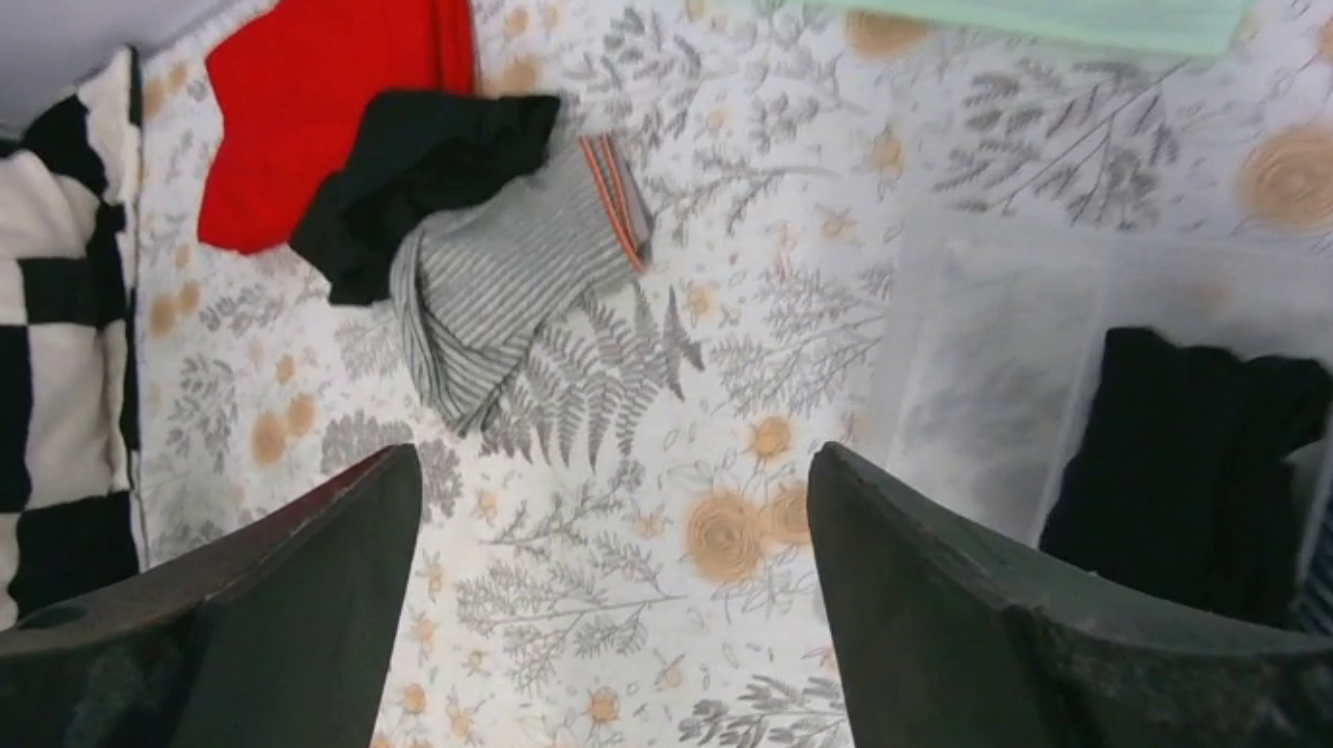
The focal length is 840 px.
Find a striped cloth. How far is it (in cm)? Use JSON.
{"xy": [508, 259], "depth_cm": 47.1}
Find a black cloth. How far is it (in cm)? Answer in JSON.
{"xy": [446, 145], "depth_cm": 45.8}
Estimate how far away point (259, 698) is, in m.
0.08
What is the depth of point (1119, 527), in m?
0.28
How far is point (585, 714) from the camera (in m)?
0.45
